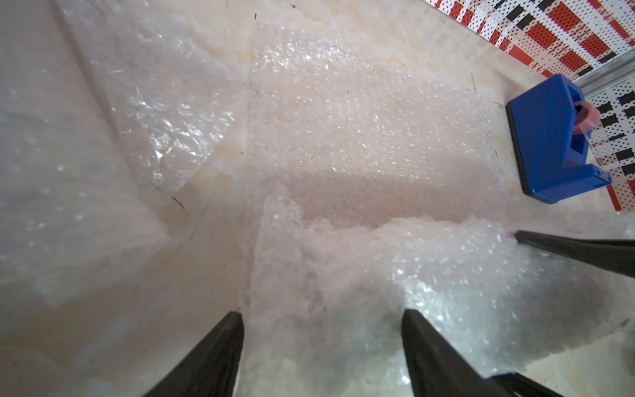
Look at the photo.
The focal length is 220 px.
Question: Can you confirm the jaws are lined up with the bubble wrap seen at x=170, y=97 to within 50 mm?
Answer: no

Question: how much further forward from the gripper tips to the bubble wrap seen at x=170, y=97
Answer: I'd say 5.9 cm.

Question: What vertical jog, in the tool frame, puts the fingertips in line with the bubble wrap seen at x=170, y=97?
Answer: The gripper should go 7.9 cm up.

